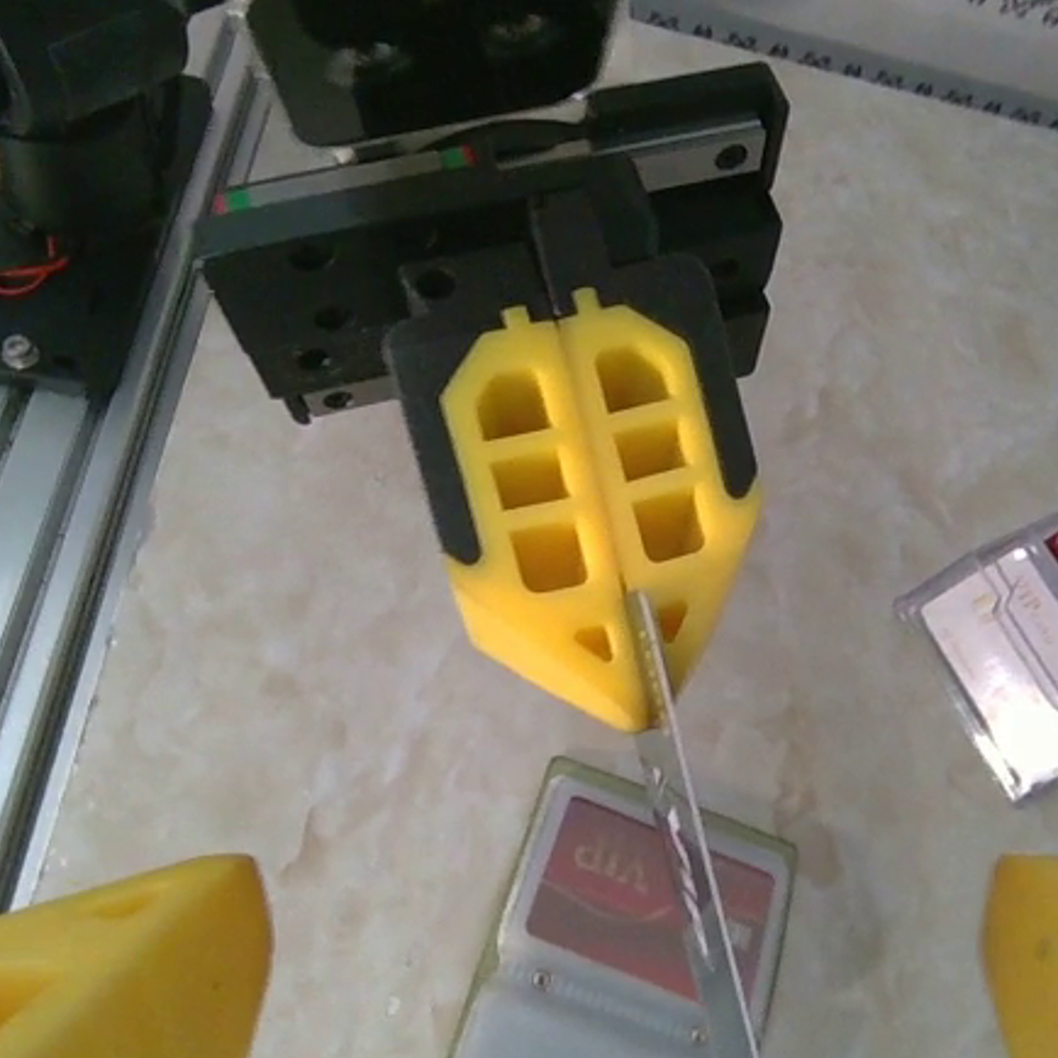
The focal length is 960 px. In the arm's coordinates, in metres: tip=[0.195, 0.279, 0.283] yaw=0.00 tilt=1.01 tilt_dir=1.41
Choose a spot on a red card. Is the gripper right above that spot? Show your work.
Red card: at (637, 888)
Spot straight below the gripper: (422, 1056)
Gap right in the image ≈ 0.071 m
Gap up in the image ≈ 0.055 m
Image right, in the arm's axes = (cos(yaw), sin(yaw)) = (cos(0.00), sin(0.00)) = (1.000, 0.000)
Image up, in the arm's axes = (-sin(yaw), cos(yaw)) = (0.000, 1.000)
Move = gap right · image right + gap up · image up = 0.071 · (1.000, 0.000) + 0.055 · (0.000, 1.000) = (0.071, 0.055) m
Target = tip + move = (0.195, 0.279) + (0.071, 0.055) = (0.266, 0.334) m
Length of the move = √(0.071² + 0.055²) = 0.090 m
Lined up (within 0.02 m)? 0.090 ≥ 0.02, so no
